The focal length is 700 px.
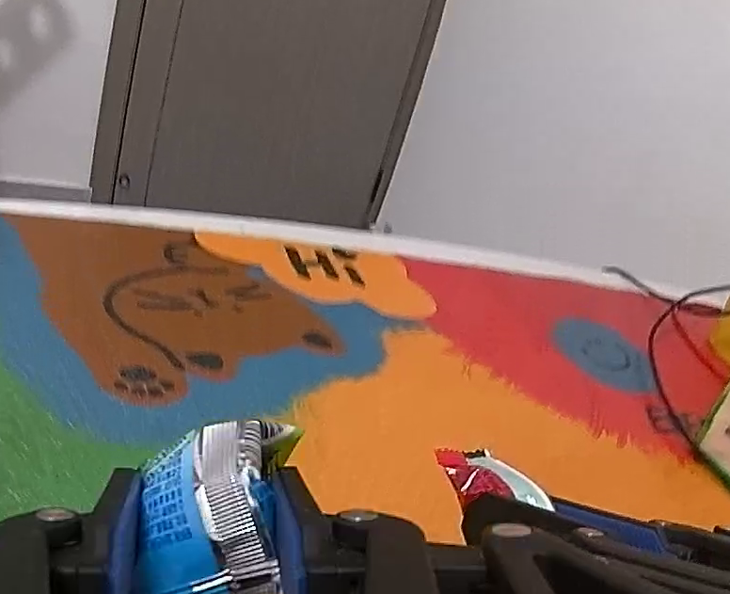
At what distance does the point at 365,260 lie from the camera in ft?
1.633

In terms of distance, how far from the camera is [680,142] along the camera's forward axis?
43.91 inches

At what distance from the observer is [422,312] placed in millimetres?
463

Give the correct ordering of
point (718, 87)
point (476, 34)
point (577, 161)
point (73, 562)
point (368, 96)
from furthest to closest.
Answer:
1. point (368, 96)
2. point (476, 34)
3. point (577, 161)
4. point (718, 87)
5. point (73, 562)

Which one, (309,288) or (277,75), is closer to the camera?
(309,288)

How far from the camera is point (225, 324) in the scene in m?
0.377

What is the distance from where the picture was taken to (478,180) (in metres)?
1.682

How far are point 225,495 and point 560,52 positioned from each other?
4.835 feet

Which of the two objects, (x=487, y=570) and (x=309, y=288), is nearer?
(x=487, y=570)

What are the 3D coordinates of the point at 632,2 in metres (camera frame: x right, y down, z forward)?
(0.542, -0.556, 1.203)

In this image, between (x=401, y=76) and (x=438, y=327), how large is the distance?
162.6cm

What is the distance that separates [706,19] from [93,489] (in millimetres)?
1195

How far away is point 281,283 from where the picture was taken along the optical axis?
435 mm

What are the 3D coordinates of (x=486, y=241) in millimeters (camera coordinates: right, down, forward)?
(291, -130, 1643)

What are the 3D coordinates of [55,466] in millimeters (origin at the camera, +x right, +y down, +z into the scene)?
(-121, 68, 254)

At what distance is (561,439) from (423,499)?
11.6 centimetres

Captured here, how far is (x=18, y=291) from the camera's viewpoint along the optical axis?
1.123 ft

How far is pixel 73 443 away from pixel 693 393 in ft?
1.440

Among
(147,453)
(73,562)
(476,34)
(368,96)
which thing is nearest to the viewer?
(73,562)

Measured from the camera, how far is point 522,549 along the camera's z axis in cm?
9.8

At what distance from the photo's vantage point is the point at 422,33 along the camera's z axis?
6.201 feet

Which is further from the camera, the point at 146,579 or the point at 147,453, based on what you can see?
the point at 147,453

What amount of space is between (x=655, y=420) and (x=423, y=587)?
1.342ft
